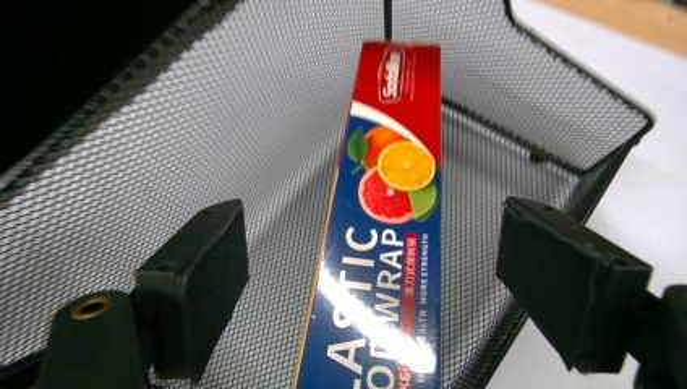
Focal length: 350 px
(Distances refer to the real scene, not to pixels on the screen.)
<question>How distant is pixel x=217, y=247 from pixel x=399, y=237? No need to be exact.</question>
<answer>92 millimetres</answer>
<question>pixel x=209, y=286 or the box @ x=389, y=203 nearer to camera</question>
<answer>Pixel x=209, y=286</answer>
<question>Check whether pixel x=473, y=320 lies at a greater depth than pixel x=577, y=52. Return a boolean.</question>
<answer>False</answer>
